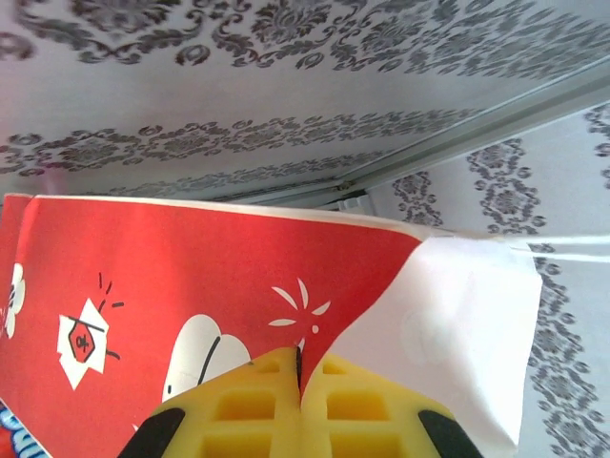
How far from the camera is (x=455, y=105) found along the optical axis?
0.36 metres

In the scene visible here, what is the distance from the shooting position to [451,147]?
477mm

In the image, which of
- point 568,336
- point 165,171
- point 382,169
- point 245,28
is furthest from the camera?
point 382,169

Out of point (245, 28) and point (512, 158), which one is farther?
point (512, 158)

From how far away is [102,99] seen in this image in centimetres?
16.3

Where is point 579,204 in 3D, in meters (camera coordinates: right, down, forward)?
(0.304, -0.030, 0.402)

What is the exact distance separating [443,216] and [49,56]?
507mm

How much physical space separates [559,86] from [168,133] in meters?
0.37

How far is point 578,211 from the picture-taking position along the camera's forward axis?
0.40 m

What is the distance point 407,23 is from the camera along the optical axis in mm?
172

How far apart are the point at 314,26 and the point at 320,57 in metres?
0.03

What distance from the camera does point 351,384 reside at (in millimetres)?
73

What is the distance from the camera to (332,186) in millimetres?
612

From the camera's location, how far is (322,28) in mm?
156

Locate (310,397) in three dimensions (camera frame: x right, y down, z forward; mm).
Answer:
(2, 30, 68)

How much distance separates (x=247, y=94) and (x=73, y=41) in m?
0.09
